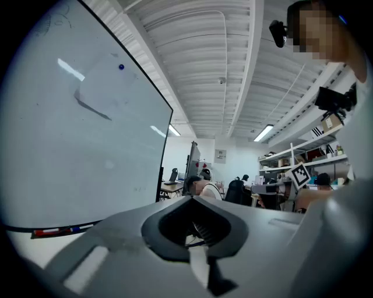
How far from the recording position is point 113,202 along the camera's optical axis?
340 millimetres

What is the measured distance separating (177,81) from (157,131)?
160.1 cm

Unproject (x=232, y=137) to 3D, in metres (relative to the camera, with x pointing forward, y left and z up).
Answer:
(3.500, -1.919, 0.556)

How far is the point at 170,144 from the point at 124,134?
352.6 cm

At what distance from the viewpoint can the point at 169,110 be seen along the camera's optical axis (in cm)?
76.1

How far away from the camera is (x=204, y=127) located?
327.2 cm

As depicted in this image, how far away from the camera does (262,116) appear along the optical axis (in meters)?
2.114

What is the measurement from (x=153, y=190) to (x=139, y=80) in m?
0.795

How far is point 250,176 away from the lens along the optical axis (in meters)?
2.903

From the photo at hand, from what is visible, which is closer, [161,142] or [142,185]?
[142,185]

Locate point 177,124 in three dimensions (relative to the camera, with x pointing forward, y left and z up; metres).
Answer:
(3.324, 0.401, 0.981)

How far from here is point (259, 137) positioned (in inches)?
97.08

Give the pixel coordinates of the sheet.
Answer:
(104, 88)

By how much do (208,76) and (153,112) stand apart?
1550 mm

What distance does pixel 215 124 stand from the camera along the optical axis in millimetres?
2873

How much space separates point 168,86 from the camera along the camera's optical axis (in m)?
1.565

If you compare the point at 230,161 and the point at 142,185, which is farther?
the point at 230,161

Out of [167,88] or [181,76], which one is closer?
[181,76]
